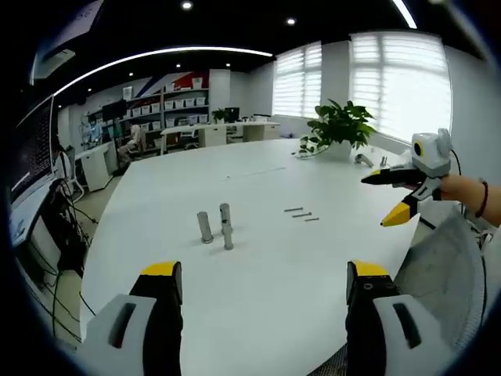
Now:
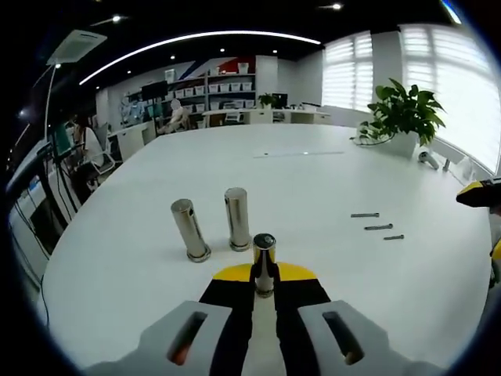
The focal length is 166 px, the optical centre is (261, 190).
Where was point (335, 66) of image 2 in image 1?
[285, 76]
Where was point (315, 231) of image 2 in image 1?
[264, 220]
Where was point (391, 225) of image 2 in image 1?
[310, 213]
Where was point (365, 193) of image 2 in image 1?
[296, 196]
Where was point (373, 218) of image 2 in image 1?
[299, 210]
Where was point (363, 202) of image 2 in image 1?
[294, 202]
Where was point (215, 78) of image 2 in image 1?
[171, 94]
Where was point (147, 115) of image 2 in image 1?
[107, 136]
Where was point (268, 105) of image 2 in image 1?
[221, 120]
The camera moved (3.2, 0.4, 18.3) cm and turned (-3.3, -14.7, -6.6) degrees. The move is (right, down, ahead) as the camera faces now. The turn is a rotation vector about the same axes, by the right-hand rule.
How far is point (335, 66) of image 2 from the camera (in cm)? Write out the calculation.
In image 1: (285, 76)
Lens distortion: too large to triangulate
Depth by eye ≈ 279.1 cm
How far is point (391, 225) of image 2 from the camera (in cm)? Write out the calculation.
In image 1: (310, 213)
Lens distortion: too large to triangulate
Depth by eye ≈ 18.1 cm
